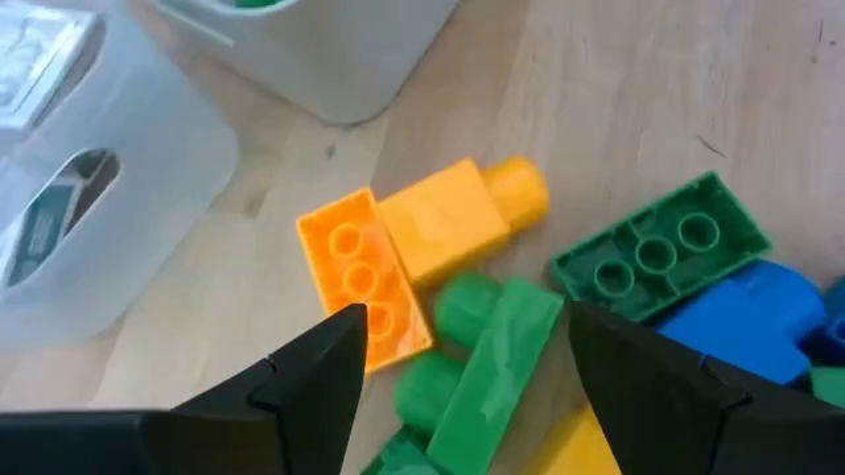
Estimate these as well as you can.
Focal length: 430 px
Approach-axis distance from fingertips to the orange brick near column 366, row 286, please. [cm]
4.8 cm
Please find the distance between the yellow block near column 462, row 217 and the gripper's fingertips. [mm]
49 mm
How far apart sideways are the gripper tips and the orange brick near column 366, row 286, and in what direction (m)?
Left 0.032 m
